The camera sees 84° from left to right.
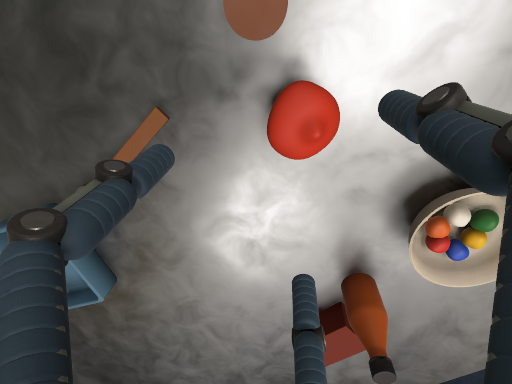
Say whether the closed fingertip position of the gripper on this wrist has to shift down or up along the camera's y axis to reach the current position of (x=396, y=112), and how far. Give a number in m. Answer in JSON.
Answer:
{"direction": "up", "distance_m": 0.032}

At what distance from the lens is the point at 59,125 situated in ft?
1.277

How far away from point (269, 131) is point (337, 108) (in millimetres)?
81

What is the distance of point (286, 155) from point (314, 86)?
0.082 metres

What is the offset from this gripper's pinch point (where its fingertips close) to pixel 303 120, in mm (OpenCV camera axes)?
(35, -76, 137)

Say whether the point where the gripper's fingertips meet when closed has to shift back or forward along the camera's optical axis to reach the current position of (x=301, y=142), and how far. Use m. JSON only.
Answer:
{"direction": "forward", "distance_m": 0.151}

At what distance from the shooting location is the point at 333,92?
334mm

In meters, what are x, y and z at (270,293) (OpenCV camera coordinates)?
(0.026, 0.180, 0.503)

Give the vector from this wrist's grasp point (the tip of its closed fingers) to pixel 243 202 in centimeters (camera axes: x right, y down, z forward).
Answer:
(-3.4, 1.6, 25.3)

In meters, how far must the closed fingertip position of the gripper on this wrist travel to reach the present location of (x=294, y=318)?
0.076

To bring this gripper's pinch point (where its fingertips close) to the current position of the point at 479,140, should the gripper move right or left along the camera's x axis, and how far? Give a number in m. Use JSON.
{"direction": "right", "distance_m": 0.040}

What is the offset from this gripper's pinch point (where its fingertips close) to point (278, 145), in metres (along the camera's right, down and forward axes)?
(0.010, -0.053, 0.161)

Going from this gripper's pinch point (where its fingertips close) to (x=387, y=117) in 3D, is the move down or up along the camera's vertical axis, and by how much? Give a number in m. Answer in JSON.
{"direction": "up", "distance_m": 0.033}

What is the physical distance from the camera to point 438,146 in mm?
85

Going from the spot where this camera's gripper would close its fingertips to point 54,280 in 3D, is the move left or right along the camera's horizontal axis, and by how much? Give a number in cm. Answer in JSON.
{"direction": "left", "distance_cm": 6.9}

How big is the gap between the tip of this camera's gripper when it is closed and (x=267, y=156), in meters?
0.220

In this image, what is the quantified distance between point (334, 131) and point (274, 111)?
7.6 cm

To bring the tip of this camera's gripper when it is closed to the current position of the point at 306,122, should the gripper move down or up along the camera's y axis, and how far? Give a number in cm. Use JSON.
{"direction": "up", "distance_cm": 7.4}

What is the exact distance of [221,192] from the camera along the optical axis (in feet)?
1.360

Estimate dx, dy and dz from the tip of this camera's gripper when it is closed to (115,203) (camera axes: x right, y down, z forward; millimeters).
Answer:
(-69, 5, -59)
